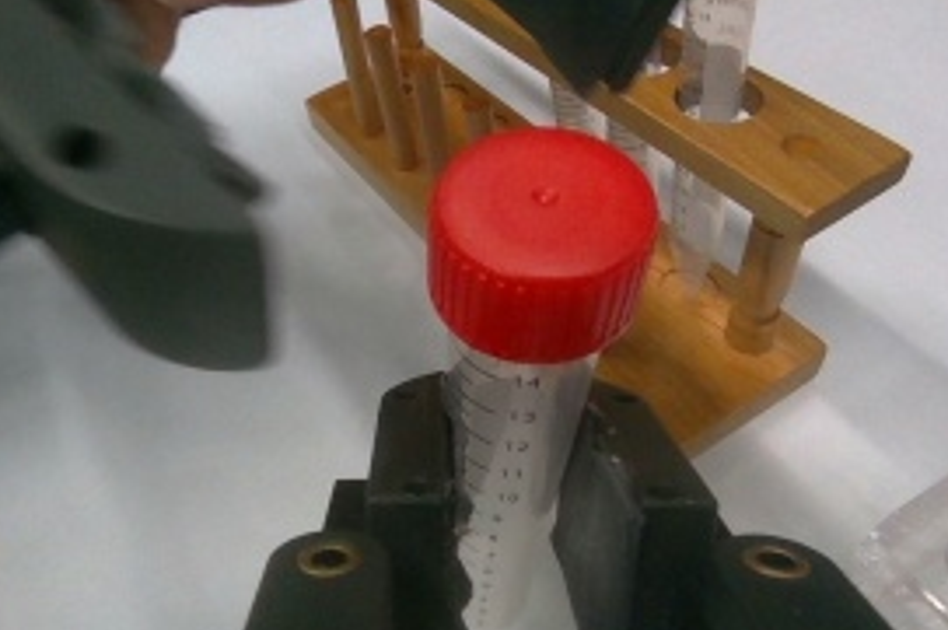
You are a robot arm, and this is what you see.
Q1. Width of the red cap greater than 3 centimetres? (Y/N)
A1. N.

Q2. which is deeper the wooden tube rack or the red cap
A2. wooden tube rack

